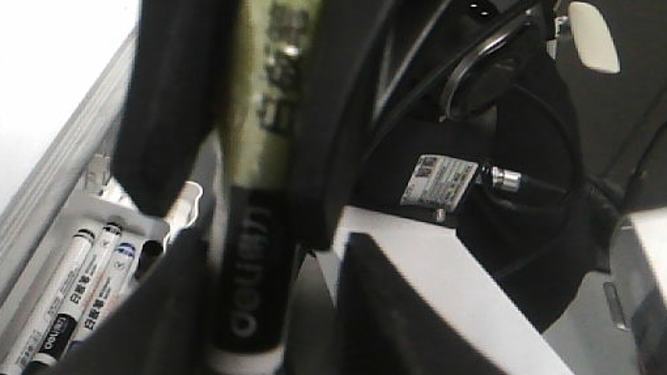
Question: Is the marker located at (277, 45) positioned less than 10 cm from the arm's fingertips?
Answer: yes

